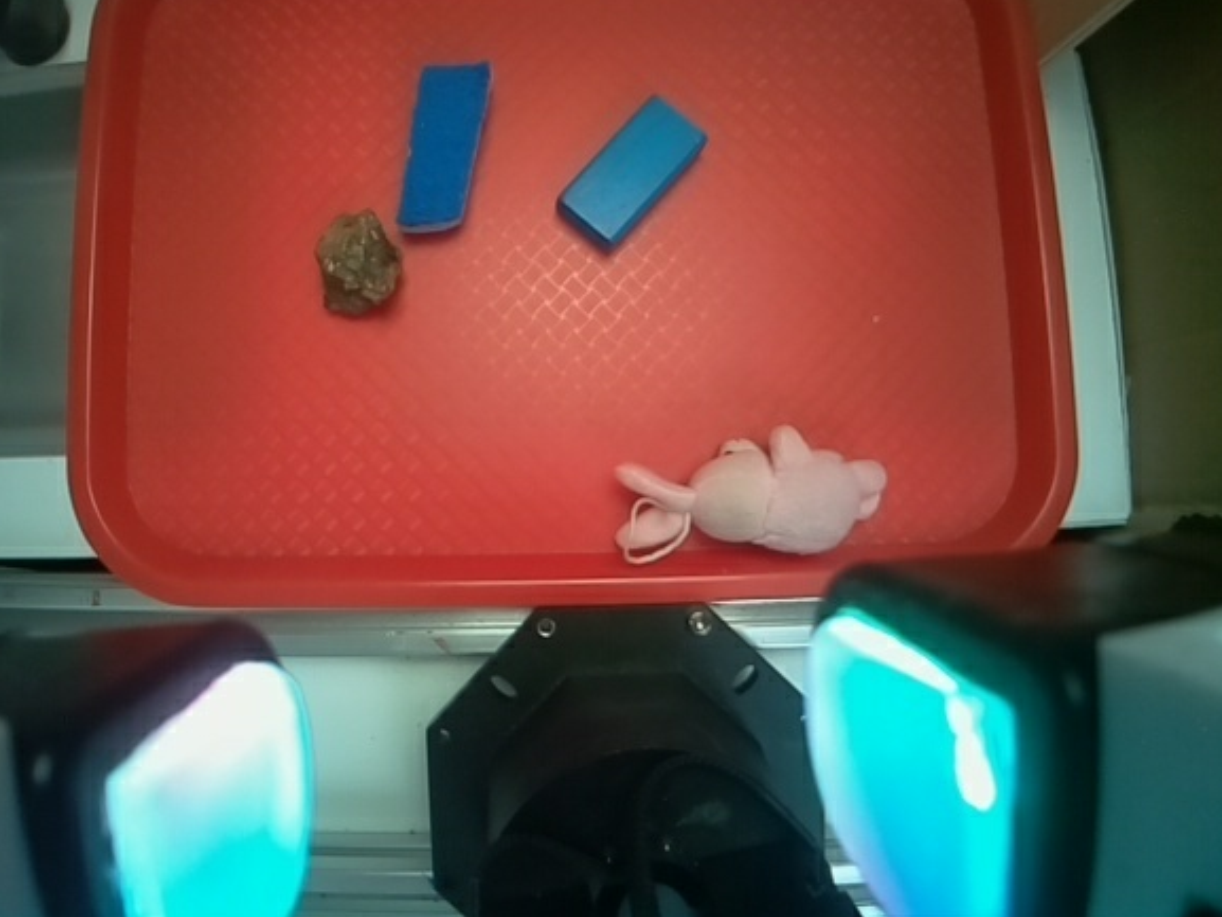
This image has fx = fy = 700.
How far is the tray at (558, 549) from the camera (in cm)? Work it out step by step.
Physical span: about 40.7 cm
Opposite edges: (77, 255), (1059, 255)
Span in pixels = 1059 - 77 = 982 px
Depth = focal length * physical span / span in pixels = 700 * 40.7 / 982 = 29.0 cm
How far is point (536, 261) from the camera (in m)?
0.293
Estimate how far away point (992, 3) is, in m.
0.293
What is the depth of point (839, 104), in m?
0.300
